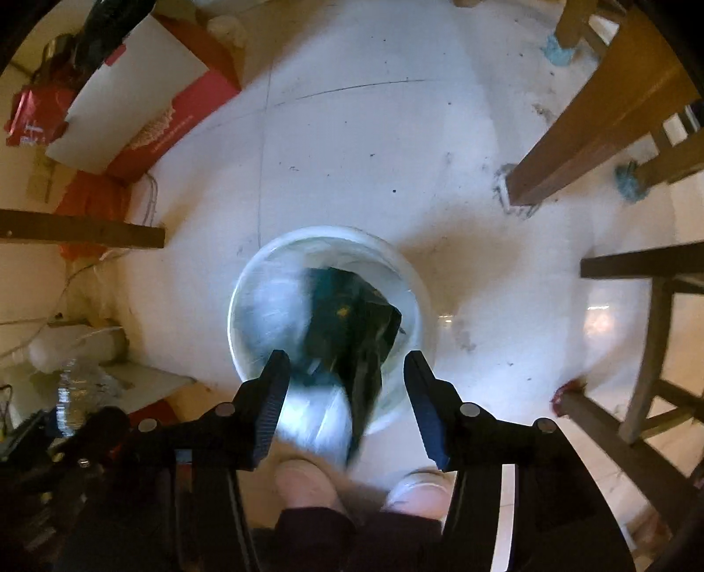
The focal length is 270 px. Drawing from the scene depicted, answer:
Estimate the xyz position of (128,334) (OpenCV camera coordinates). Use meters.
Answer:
(-0.555, 0.110, 0.530)

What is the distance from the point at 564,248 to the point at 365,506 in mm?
587

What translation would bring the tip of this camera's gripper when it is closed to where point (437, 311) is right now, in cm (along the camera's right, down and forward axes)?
(13.2, -0.8, 24.1)

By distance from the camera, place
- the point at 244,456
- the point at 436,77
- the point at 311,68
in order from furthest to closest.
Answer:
the point at 311,68 → the point at 436,77 → the point at 244,456

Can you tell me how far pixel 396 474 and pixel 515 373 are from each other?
0.268 metres

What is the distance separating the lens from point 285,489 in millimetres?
406

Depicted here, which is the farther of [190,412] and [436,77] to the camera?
[190,412]

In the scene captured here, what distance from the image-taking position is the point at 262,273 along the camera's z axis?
246mm

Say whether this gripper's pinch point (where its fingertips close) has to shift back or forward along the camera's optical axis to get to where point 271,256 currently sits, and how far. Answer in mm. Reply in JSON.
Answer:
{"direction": "forward", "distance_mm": 109}

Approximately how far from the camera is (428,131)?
355 mm

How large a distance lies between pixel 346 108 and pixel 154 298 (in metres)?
0.542

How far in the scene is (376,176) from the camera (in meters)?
0.378

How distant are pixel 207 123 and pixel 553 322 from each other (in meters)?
0.748

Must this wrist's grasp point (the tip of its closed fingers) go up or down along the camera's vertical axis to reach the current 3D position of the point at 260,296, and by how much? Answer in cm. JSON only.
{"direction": "up", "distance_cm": 3.1}

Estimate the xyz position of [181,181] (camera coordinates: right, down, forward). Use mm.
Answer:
(-342, -232, 463)

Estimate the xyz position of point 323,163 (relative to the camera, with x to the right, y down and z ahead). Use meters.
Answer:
(-0.033, -0.201, 0.394)

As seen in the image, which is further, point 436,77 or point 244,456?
point 436,77

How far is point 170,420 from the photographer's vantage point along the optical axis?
0.469 m

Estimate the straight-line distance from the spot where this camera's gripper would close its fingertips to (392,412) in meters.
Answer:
0.104

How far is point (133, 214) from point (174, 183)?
0.165 m

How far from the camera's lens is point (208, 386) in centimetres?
46.9

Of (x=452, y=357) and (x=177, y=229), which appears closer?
(x=452, y=357)

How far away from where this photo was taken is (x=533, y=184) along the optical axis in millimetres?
246

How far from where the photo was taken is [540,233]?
0.326 metres

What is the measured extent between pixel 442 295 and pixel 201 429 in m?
0.353

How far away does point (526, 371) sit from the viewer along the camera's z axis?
342mm

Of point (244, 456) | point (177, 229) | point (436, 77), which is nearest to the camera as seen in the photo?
point (244, 456)
